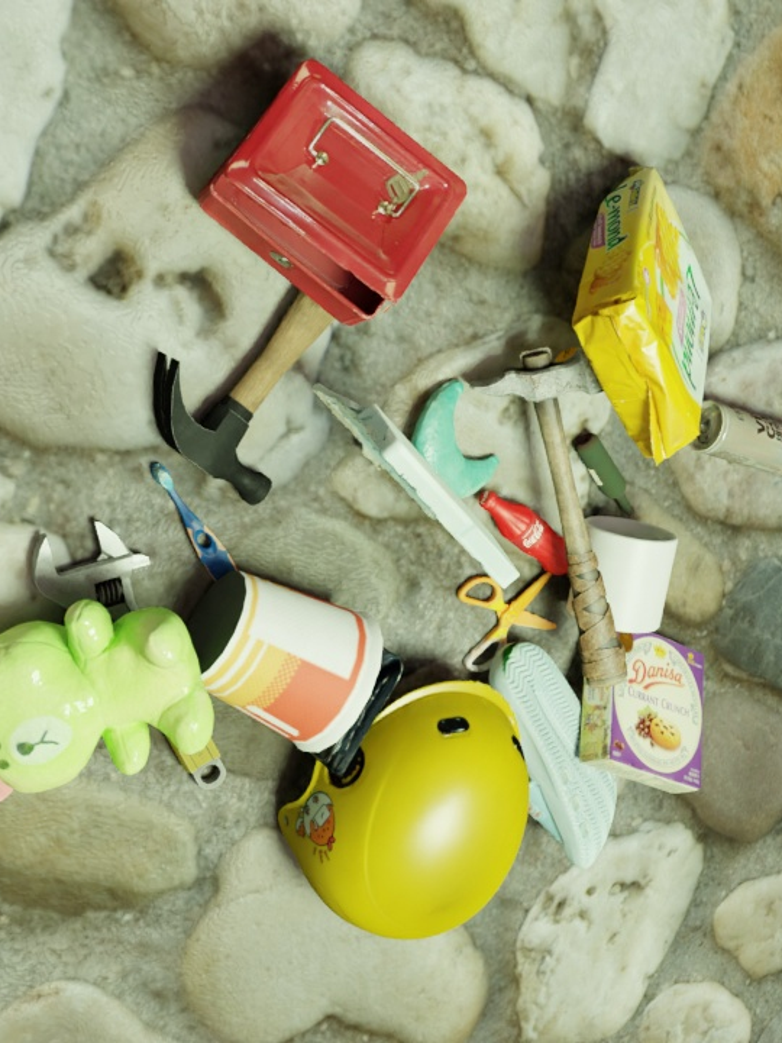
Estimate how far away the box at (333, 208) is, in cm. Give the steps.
Opposite edges: (250, 130), (420, 269)
True span across the line of sight ≈ 16.3 cm
Span in pixels = √((420 - 250)² + (269 - 130)²) = 220 px
Focal length ≈ 1330 px
Depth = focal length × true span / span in pixels = 1330 × 16.3 / 220 = 98.5 cm
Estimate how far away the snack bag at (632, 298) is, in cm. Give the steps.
Opposite edges: (600, 204), (692, 442)
True span across the line of sight ≈ 22.1 cm
Span in pixels = √((692 - 600)² + (442 - 204)²) = 255 px
Depth = focal length × true span / span in pixels = 1330 × 22.1 / 255 = 115.3 cm
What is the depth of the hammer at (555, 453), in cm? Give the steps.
Opposite edges: (506, 373), (622, 681)
True span across the line of sight ≈ 29.6 cm
Span in pixels = √((622 - 506)² + (681 - 373)²) = 329 px
Depth = focal length × true span / span in pixels = 1330 × 29.6 / 329 = 119.7 cm
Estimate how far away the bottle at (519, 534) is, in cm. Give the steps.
Opposite edges: (478, 492), (568, 565)
True span across the line of sight ≈ 10.7 cm
Span in pixels = √((568 - 478)² + (565 - 492)²) = 116 px
Depth = focal length × true span / span in pixels = 1330 × 10.7 / 116 = 122.7 cm
